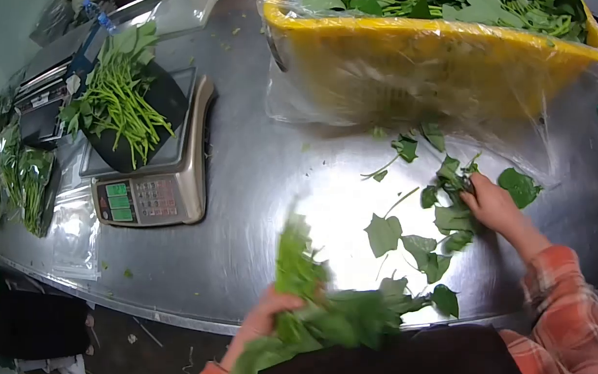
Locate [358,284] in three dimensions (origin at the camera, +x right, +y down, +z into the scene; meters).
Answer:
(0.104, 0.174, 0.508)

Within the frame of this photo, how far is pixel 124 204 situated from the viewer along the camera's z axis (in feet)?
2.01

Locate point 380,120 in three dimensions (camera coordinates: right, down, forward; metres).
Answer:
(0.157, -0.129, 0.557)

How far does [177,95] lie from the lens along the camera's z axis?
0.58m

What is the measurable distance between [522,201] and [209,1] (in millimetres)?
1055

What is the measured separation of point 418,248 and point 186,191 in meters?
0.46

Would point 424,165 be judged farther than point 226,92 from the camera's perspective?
No

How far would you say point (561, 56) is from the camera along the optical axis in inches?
11.19

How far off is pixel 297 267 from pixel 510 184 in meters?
0.47

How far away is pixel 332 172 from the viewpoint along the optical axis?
0.59 metres

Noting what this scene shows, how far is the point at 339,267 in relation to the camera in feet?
1.73

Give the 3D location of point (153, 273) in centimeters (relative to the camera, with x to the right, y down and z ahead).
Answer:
(-32.9, 19.2, 59.4)

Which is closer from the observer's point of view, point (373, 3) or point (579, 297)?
point (579, 297)

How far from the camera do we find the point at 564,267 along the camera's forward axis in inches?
10.68

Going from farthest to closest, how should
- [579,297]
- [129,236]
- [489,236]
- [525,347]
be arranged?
1. [129,236]
2. [489,236]
3. [579,297]
4. [525,347]

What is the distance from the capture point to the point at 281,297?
33.8 cm

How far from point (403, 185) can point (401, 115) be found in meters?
0.14

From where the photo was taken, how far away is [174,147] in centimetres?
55.3

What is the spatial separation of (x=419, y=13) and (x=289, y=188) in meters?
0.40

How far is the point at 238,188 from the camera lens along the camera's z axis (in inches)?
24.27

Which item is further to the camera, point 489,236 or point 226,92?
point 226,92

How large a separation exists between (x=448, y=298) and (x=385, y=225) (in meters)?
0.18

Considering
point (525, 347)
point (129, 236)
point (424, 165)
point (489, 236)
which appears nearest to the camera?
point (525, 347)
